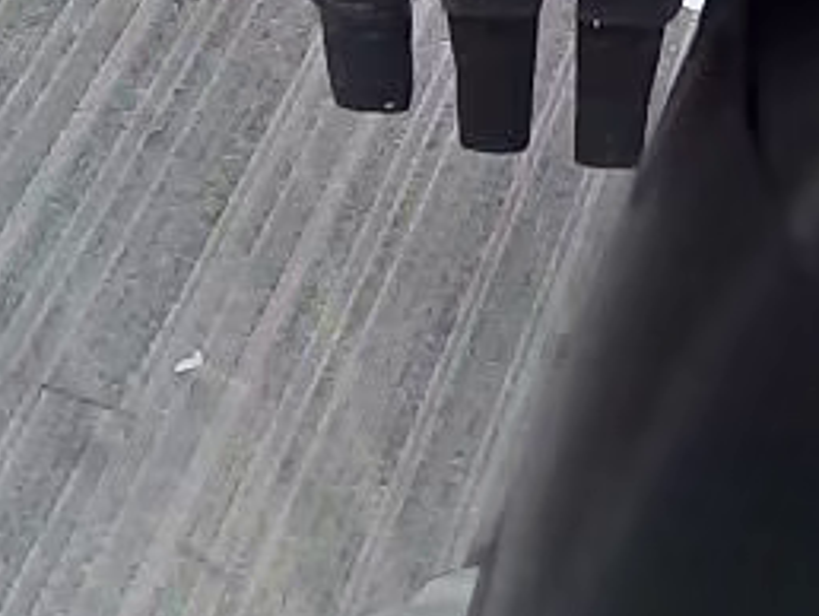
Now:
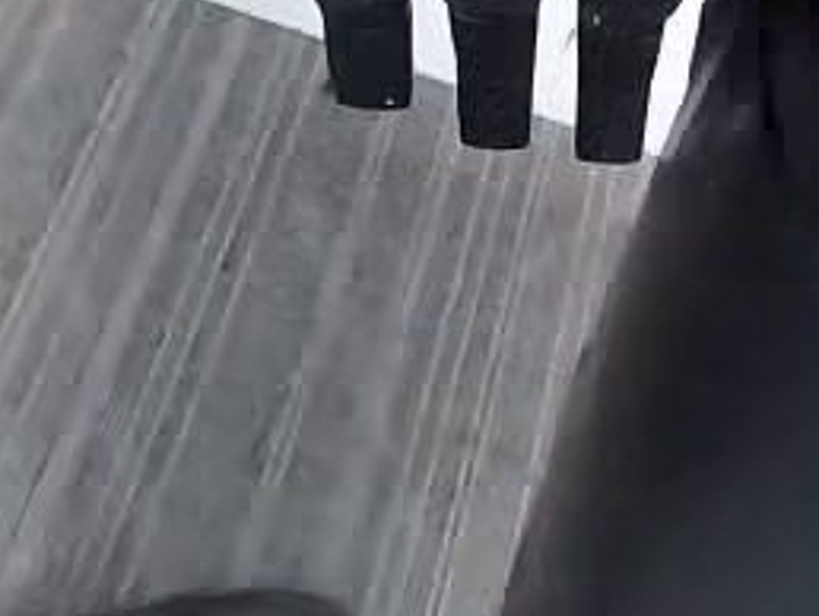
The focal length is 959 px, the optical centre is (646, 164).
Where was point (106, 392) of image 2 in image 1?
[320, 246]
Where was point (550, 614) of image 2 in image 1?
on the gripper
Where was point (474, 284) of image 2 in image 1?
hidden
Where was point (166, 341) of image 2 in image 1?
[374, 207]
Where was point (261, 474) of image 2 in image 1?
[448, 337]
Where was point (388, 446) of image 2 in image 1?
[566, 327]
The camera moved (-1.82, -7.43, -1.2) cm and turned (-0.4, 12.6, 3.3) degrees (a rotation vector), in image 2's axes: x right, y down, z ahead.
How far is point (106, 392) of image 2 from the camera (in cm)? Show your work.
In image 1: (320, 246)
Lens distortion: small
Without the rotation = (320, 246) rotated by (0.4, -12.6, -3.3) degrees = (68, 275)
Parallax in y = 275 − 392 = -117 px
Pixels from centre = 275 − 164 = 111 px
Depth = (focal length × move down − pixels from centre × move ahead) ÷ parallax = (959 × (-7.43) − 111 × (-1.2)) ÷ (-117) = (-7125.37 − (-133.2)) ÷ (-117) = -6992.17 ÷ (-117) = 59.8 cm
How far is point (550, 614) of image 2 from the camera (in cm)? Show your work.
In image 1: it moves with the camera, so can't triangulate
Estimated depth ≈ 7.5 cm
